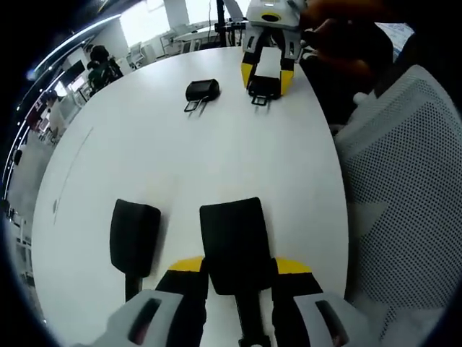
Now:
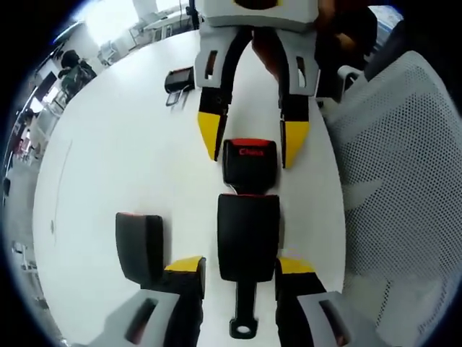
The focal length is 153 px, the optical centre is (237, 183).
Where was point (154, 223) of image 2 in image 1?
[151, 213]
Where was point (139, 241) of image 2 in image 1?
[133, 228]
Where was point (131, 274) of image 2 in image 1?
[118, 262]
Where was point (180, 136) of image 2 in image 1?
[193, 140]
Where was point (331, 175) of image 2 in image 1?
[337, 191]
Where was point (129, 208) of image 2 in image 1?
[131, 199]
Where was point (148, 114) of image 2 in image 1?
[166, 117]
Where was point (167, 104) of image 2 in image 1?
[185, 110]
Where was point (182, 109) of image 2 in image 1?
[199, 117]
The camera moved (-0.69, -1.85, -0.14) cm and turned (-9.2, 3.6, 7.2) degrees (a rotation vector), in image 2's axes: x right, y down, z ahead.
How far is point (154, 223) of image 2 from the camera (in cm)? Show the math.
Same point in image 1: (151, 213)
Lens distortion: too large to triangulate
Depth by eye ≈ 12.8 cm
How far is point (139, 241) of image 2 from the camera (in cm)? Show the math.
Same point in image 1: (133, 228)
Lens distortion: too large to triangulate
Depth by eye ≈ 11.4 cm
